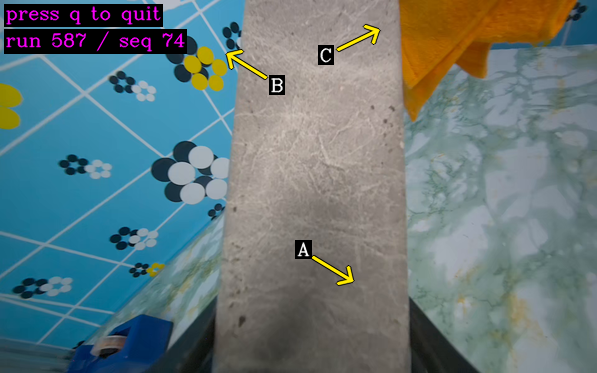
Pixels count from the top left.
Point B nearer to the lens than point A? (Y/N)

N

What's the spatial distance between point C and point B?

That's roughly 50.9 cm.

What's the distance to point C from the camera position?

Estimated at 8.6 cm.

